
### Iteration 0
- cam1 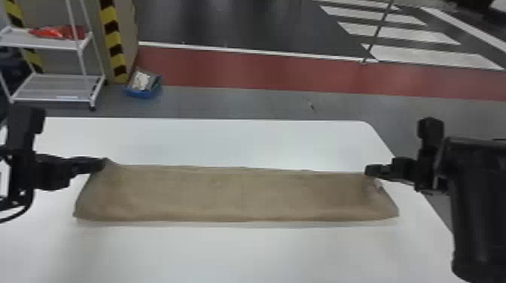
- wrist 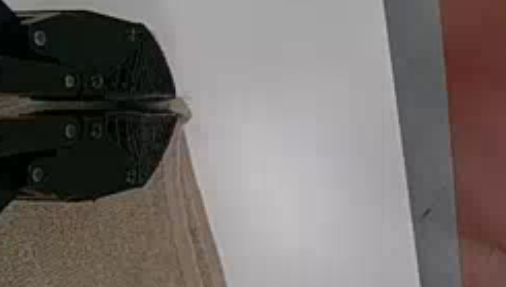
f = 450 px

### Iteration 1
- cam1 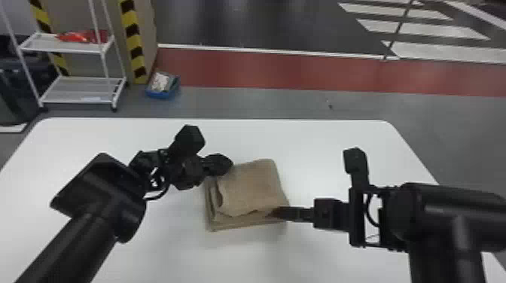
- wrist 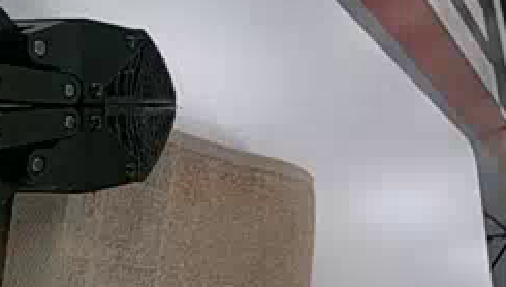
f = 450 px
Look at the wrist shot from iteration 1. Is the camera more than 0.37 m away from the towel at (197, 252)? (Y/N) N
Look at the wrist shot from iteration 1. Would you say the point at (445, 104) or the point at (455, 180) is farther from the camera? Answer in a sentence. Between the point at (445, 104) and the point at (455, 180), the object deeper in the scene is the point at (445, 104).
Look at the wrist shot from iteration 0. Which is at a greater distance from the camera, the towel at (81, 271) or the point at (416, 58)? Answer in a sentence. Between the towel at (81, 271) and the point at (416, 58), the greater distance from the camera belongs to the point at (416, 58).
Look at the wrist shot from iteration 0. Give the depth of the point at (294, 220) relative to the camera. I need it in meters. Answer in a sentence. The z-distance from the camera to the point at (294, 220) is 0.339 m.
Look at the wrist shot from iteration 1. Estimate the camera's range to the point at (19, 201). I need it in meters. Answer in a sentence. The point at (19, 201) has a depth from the camera of 0.187 m.
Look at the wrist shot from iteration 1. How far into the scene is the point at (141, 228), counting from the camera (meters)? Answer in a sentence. The camera is separated from the point at (141, 228) by 0.215 m.
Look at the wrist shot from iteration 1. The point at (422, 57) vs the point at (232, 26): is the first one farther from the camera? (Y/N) Y
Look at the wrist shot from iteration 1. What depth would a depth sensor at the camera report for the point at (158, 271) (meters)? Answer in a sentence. Measured from the camera, the point at (158, 271) is 0.217 m away.
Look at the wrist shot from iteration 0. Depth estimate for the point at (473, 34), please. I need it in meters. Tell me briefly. The point at (473, 34) is at a depth of 2.152 m.
